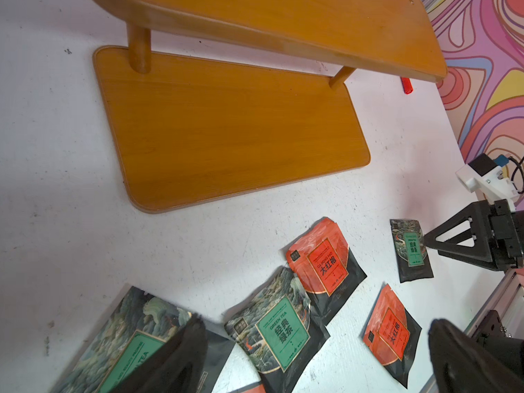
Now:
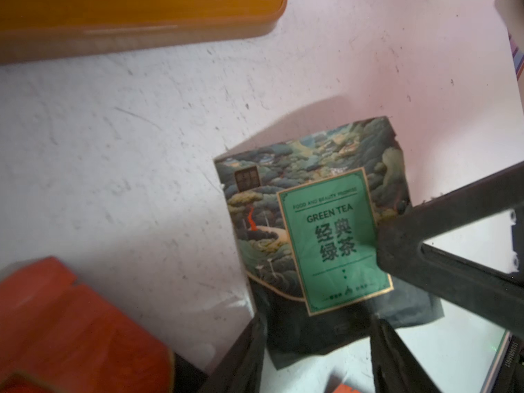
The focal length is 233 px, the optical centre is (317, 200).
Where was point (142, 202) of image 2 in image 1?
[340, 208]
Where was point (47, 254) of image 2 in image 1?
[326, 216]
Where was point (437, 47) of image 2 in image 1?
[420, 166]
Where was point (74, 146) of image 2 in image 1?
[330, 193]
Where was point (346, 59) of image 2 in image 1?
[384, 173]
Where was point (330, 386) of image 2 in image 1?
[383, 286]
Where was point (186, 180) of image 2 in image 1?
[347, 205]
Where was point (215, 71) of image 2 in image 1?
[353, 178]
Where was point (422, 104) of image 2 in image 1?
[414, 190]
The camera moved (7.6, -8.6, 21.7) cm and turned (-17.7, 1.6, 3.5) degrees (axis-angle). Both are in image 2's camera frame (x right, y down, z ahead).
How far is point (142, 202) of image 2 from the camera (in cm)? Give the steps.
In image 1: (340, 208)
Lens distortion: small
Corrected for the turn = (340, 208) rotated by (17.7, -1.6, -3.5) degrees = (332, 133)
Shift in x = 332 - 142 = 190 px
Pixels from centre = 332 - 317 = 15 px
Depth = (focal length · move right - pixels from centre · move ahead) / shift = (233 · 7.6 - 15 · 21.7) / 190 = (1770.8 - 325.5) / 190 = 1445.3 / 190 = 7.6 cm
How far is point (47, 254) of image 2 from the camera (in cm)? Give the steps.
In image 1: (326, 216)
Lens distortion: small
Corrected for the turn = (326, 216) rotated by (17.7, -1.6, -3.5) degrees = (318, 143)
Shift in x = 318 - 47 = 271 px
Pixels from centre = 318 - 317 = 1 px
Depth = (focal length · move right - pixels from centre · move ahead) / shift = (233 · 7.6 - 1 · 21.7) / 271 = (1770.8 - 21.7) / 271 = 1749.1 / 271 = 6.5 cm
